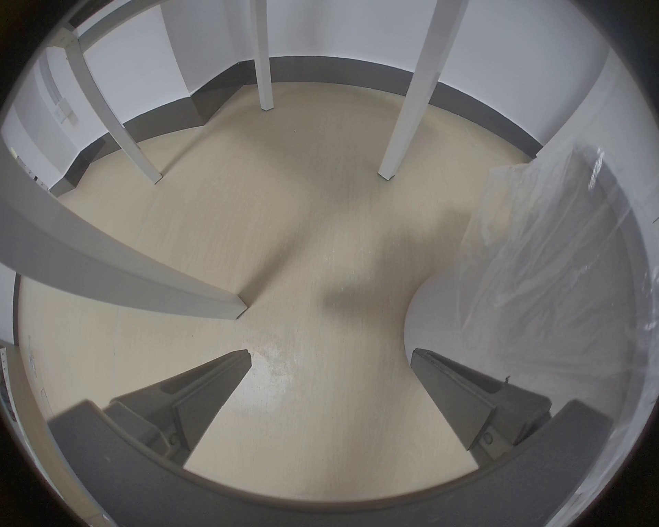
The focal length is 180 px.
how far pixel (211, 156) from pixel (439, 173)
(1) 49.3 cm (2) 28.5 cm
(1) 49.3 cm
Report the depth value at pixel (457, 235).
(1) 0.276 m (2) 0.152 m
(1) 0.276 m
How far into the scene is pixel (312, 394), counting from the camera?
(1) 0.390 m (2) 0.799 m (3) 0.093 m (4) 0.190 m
(4) 0.190 m
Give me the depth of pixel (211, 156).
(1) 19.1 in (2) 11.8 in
(2) 11.8 in
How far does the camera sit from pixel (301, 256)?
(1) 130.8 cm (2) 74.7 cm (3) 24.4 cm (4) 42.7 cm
(3) 24.4 cm
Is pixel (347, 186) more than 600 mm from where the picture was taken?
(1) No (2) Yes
(1) No
